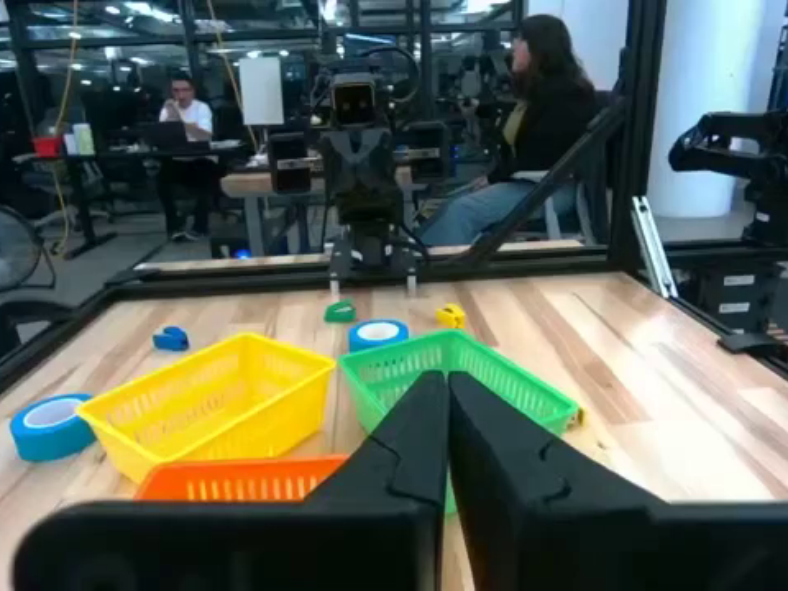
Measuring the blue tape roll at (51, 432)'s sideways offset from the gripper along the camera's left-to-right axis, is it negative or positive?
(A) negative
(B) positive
(A)
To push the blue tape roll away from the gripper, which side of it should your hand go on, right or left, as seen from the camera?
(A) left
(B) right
(B)
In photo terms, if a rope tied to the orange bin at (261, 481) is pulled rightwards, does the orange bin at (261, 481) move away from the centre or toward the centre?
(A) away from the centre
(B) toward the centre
(B)
